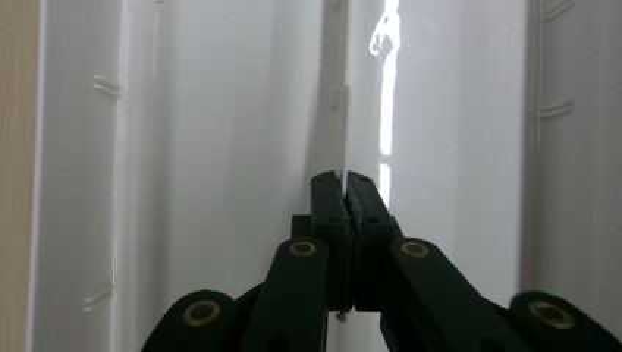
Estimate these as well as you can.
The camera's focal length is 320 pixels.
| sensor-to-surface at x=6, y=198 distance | 12.2in |
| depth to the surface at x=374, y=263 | 3.4in |
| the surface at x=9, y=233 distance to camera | 12.2in |
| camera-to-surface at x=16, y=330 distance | 12.3in |
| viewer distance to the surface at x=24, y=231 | 12.2in |
